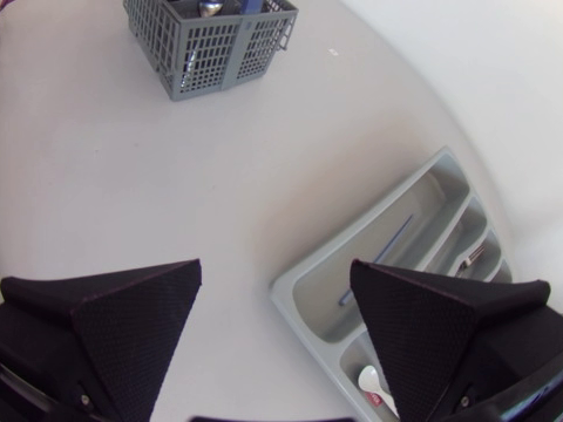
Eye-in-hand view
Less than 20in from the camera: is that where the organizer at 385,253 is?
yes

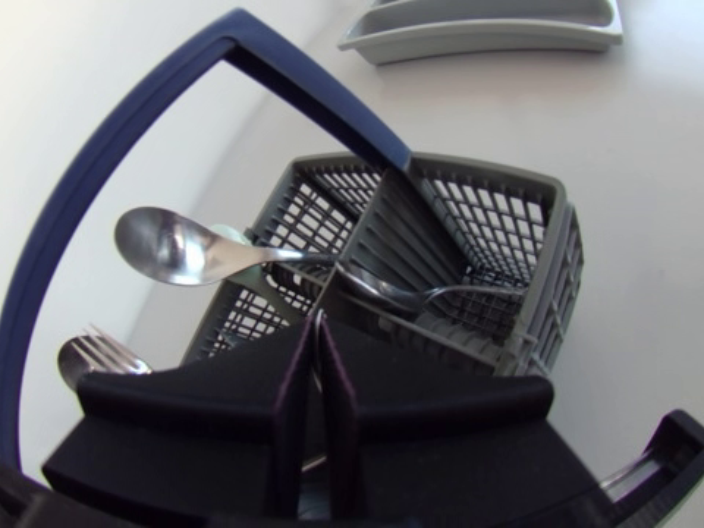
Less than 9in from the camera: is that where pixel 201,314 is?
no

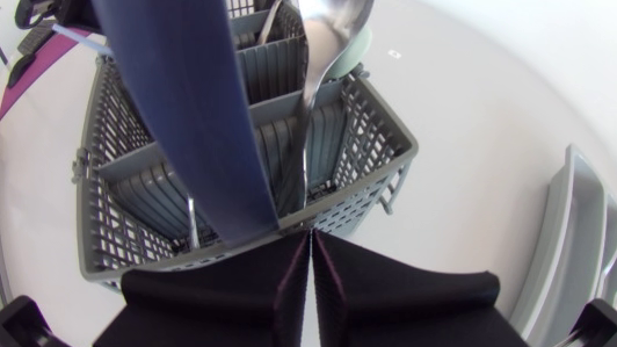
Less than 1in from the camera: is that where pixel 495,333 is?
no

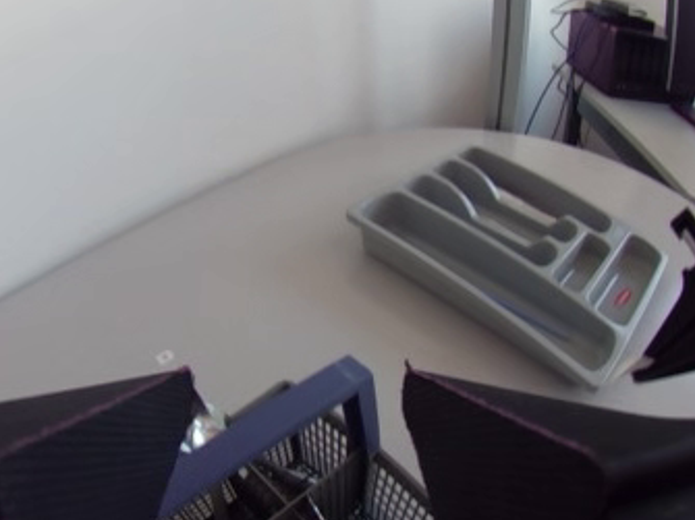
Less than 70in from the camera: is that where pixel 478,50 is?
yes

